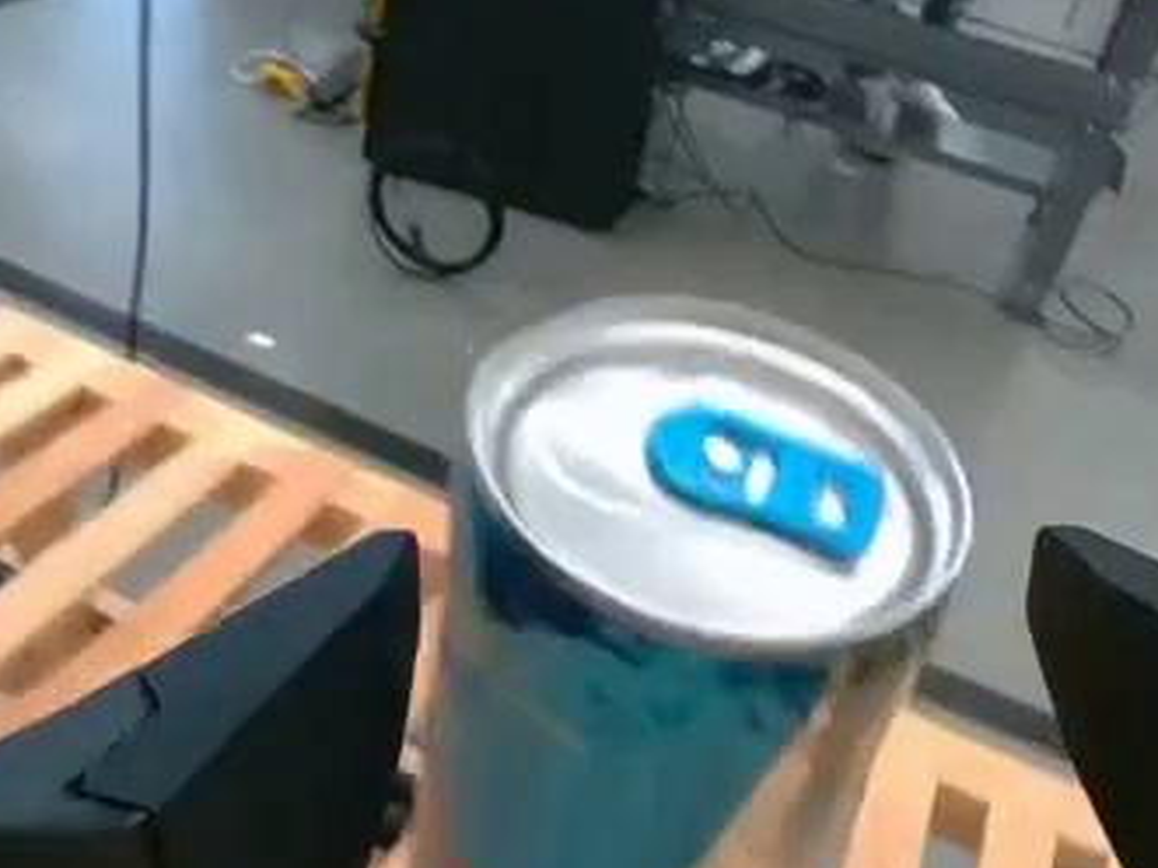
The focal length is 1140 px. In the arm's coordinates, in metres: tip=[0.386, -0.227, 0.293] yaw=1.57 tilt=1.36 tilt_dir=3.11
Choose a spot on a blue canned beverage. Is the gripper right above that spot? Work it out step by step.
Blue canned beverage: pixel (715, 519)
Where the gripper would land: (742, 567)
Offset right in the picture ≈ -0.002 m
Offset up in the picture ≈ 0.005 m
Picture right, in the arm's axes = (cos(yaw), sin(yaw)) = (cos(1.57), sin(1.57)) = (0.001, 1.000)
Picture up, in the arm's axes = (-sin(yaw), cos(yaw)) = (-1.000, 0.001)
Move = offset right · picture right + offset up · picture up = -0.002 · (0.001, 1.000) + 0.005 · (-1.000, 0.001) = (-0.005, -0.002) m
Target = tip + move = (0.386, -0.227) + (-0.005, -0.002) = (0.381, -0.229) m
Distance to move = √((-0.005)² + (-0.002)²) = 0.005 m
Lined up (within 0.02 m)? 0.005 < 0.02, so yes
